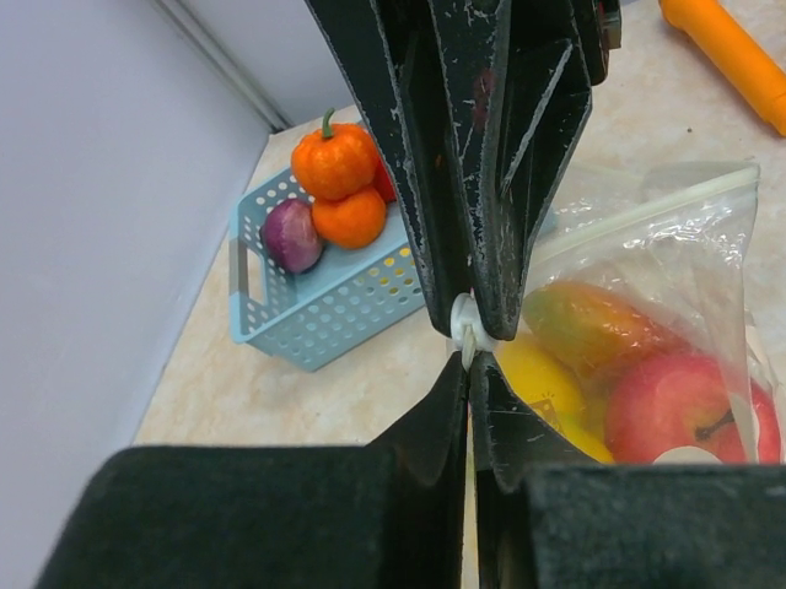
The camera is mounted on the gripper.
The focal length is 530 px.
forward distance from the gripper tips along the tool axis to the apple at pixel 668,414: 0.9 inches
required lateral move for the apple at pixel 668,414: right
